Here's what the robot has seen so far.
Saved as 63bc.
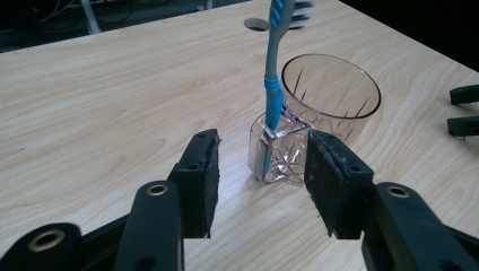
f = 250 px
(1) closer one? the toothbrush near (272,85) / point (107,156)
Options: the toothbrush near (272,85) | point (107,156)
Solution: the toothbrush near (272,85)
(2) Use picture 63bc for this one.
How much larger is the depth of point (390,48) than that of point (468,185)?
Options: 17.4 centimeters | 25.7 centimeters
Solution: 17.4 centimeters
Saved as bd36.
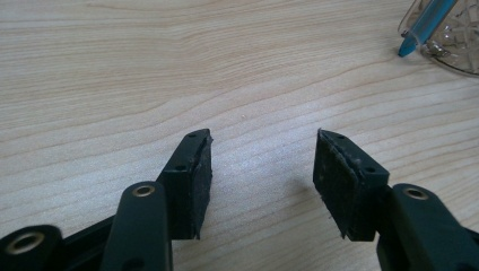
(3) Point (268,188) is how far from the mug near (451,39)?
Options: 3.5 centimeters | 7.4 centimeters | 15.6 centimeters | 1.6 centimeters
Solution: 15.6 centimeters
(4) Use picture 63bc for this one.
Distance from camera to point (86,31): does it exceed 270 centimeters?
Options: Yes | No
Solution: No
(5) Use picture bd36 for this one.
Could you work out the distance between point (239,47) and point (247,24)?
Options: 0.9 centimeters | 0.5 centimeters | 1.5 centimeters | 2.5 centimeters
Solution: 2.5 centimeters
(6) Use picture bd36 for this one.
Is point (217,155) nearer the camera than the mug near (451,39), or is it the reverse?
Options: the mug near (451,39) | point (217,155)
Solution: point (217,155)
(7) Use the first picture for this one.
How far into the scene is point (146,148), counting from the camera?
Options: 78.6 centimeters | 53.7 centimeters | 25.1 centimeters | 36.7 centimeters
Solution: 25.1 centimeters
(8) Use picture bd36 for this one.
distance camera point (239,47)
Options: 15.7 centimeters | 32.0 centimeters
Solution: 15.7 centimeters
